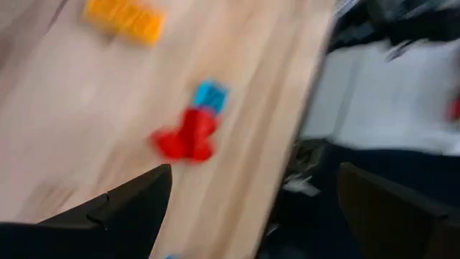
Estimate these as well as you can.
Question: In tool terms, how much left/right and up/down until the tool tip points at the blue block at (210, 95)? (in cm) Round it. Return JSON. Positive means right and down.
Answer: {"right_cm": -4, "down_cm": 0}

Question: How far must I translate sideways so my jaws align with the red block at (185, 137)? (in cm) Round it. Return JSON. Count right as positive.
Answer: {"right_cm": -6}

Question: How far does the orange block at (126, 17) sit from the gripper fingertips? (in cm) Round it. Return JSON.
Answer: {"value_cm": 19}

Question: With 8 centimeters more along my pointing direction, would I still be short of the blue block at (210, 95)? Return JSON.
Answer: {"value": true}

